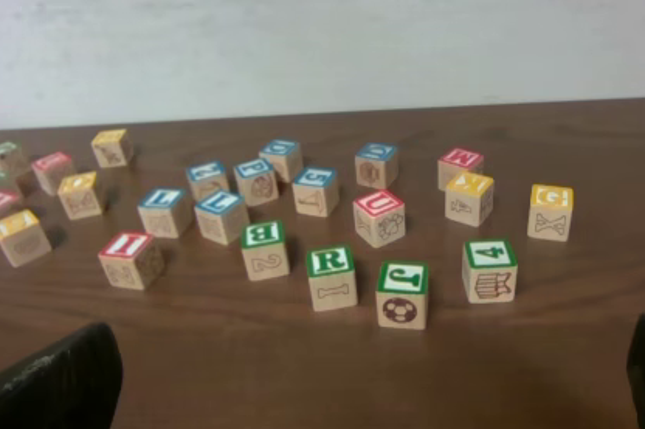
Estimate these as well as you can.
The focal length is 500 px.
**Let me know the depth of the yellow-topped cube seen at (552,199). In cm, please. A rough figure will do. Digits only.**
38

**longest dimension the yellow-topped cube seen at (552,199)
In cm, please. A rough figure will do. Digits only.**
4

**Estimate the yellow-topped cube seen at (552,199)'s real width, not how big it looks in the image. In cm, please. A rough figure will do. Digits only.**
3

